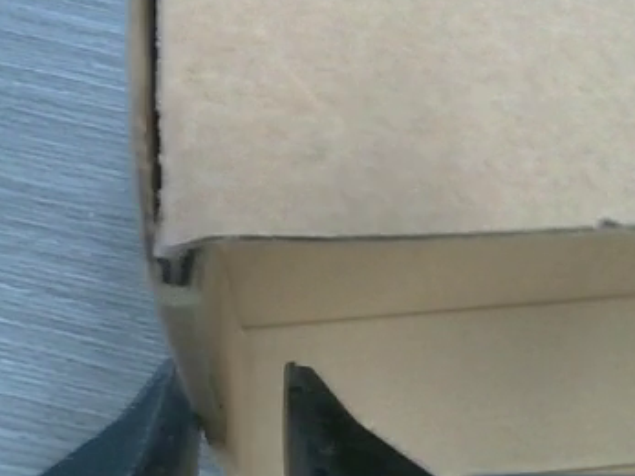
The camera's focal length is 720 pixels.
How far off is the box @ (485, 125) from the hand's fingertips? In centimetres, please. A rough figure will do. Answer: ~8 centimetres
